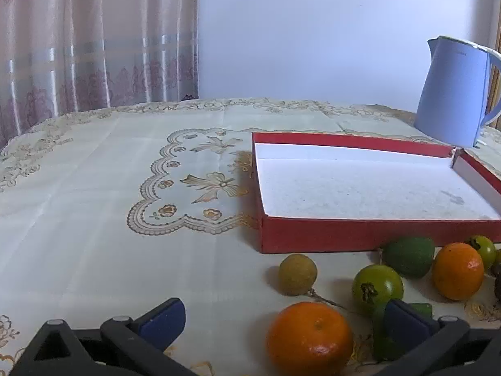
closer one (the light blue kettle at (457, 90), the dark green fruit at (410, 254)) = dark green fruit
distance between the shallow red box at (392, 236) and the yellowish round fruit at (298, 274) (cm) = 9.2
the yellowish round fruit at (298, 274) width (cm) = 2.6
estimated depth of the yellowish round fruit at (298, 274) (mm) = 192
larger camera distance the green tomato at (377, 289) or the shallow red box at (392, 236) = shallow red box
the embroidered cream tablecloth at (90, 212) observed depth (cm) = 25.8
